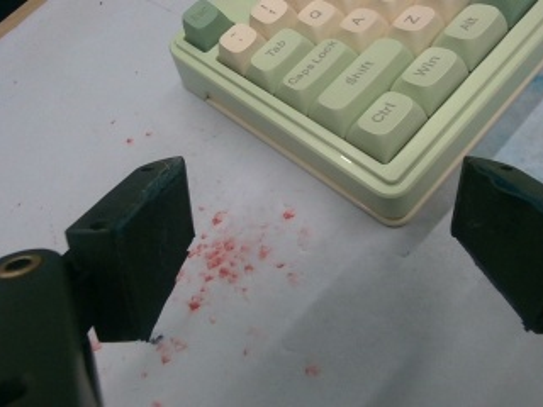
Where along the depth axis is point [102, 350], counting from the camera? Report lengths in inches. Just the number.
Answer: 5.9
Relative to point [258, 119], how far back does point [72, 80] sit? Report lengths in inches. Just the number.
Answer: 4.2
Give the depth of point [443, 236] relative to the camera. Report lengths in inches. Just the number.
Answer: 4.8
